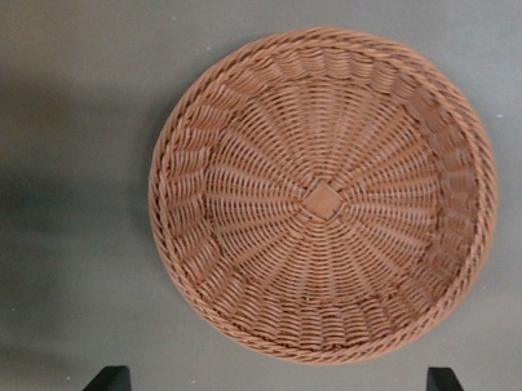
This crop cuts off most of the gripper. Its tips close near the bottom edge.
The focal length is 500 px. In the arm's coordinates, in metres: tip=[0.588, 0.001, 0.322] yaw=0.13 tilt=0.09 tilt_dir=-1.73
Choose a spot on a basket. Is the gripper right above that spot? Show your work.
Basket: at (323, 195)
Spot straight below the gripper: (313, 189)
Offset right in the picture ≈ 0.009 m
Offset up in the picture ≈ -0.005 m
Picture right, in the arm's axes = (cos(yaw), sin(yaw)) = (cos(0.13), sin(0.13)) = (0.992, 0.130)
Picture up, in the arm's axes = (-sin(yaw), cos(yaw)) = (-0.130, 0.992)
Move = offset right * picture right + offset up * picture up = 0.009 * (0.992, 0.130) + (-0.005) * (-0.130, 0.992) = (0.010, -0.004) m
Target = tip + move = (0.588, 0.001) + (0.010, -0.004) = (0.598, -0.003) m
Length of the move = sqrt(0.010^2 + (-0.004)^2) = 0.011 m
Lined up (within 0.02 m)? 0.011 < 0.02, so yes
